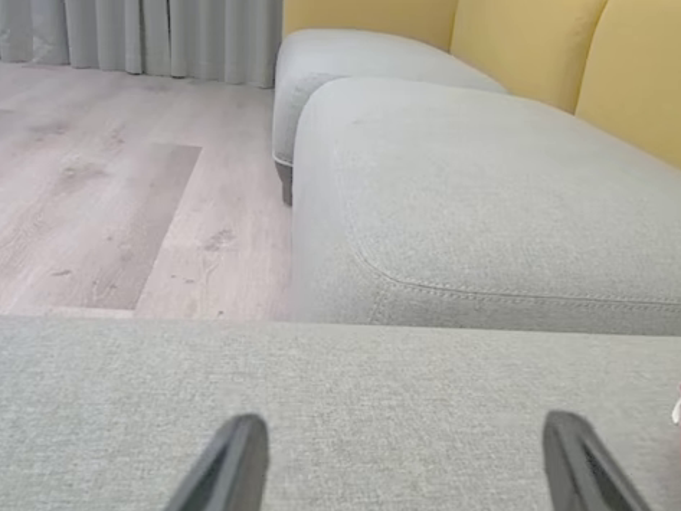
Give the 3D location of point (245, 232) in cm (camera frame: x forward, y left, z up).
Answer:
(161.9, 20.8, 4.6)

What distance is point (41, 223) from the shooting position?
1547mm

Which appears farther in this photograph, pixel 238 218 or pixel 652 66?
pixel 238 218

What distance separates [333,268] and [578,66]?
1190 millimetres

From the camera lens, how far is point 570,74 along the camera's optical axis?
1637 millimetres

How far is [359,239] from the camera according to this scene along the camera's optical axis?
2.123 feet

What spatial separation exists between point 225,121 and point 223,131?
15.2 cm

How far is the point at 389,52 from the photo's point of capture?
201.9 centimetres

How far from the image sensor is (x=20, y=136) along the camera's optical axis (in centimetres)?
221.0

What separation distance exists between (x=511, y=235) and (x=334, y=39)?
1.755 m

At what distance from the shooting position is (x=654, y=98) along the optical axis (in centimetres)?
126.5

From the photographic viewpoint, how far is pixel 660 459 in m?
0.265

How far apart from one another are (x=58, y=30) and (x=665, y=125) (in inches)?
117.49

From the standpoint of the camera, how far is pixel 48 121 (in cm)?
242.9

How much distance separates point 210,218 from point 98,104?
1.278 metres

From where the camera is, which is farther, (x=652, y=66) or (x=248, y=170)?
(x=248, y=170)

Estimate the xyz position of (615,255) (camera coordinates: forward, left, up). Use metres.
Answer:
(0.616, -0.244, 0.001)

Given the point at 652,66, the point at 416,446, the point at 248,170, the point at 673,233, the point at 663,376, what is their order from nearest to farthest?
the point at 416,446, the point at 663,376, the point at 673,233, the point at 652,66, the point at 248,170

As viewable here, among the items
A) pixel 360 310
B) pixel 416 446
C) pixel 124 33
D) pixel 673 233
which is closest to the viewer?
pixel 416 446

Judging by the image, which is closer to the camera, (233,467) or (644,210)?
(233,467)

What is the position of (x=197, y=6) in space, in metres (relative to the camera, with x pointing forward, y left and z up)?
(3.467, 0.633, 1.107)

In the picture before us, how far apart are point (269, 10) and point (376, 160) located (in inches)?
112.38

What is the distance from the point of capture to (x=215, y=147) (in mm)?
2313
